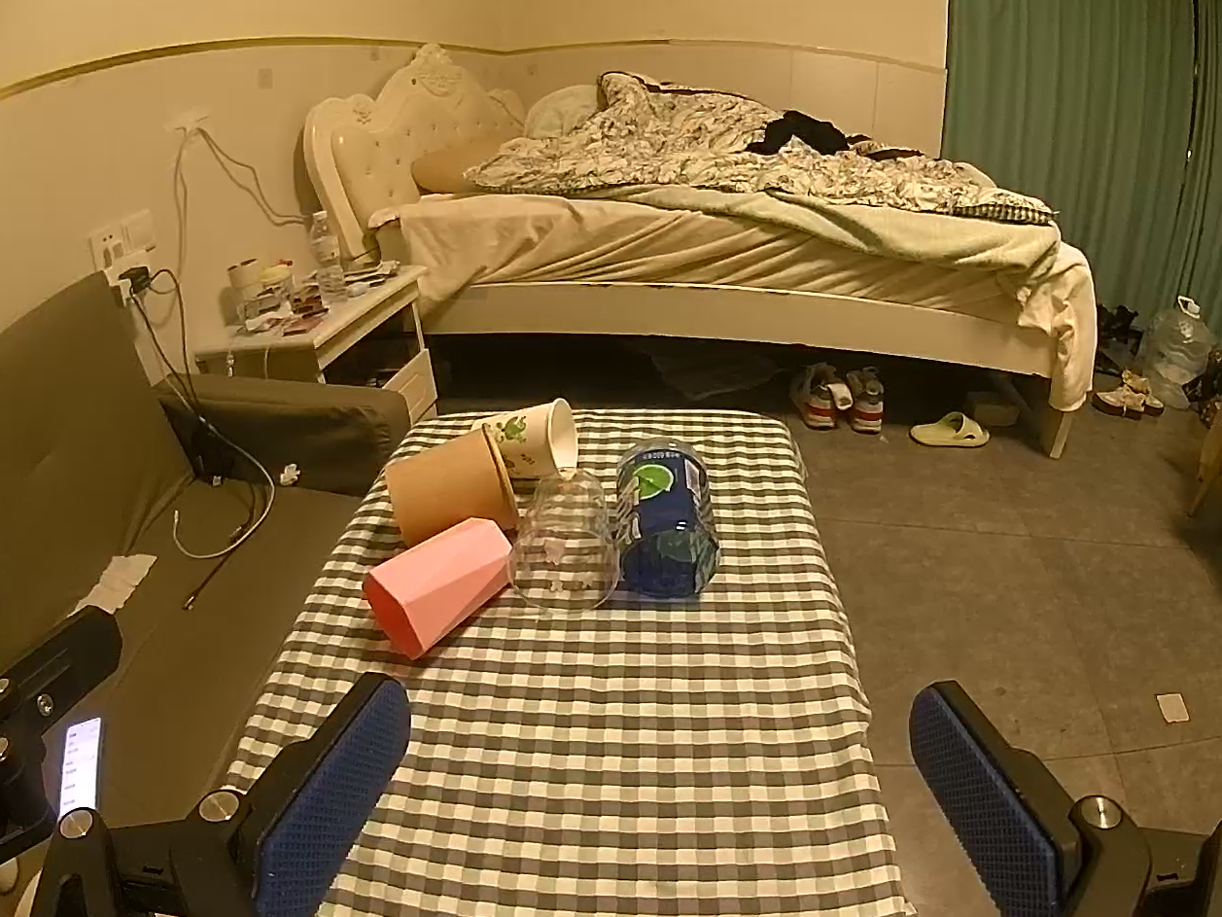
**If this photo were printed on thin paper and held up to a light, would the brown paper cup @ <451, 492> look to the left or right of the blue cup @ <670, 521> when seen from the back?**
Right.

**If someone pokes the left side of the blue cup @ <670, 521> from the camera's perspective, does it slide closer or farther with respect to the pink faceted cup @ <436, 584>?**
Farther.

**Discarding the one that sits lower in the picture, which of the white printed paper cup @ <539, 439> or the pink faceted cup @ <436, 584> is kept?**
The white printed paper cup.

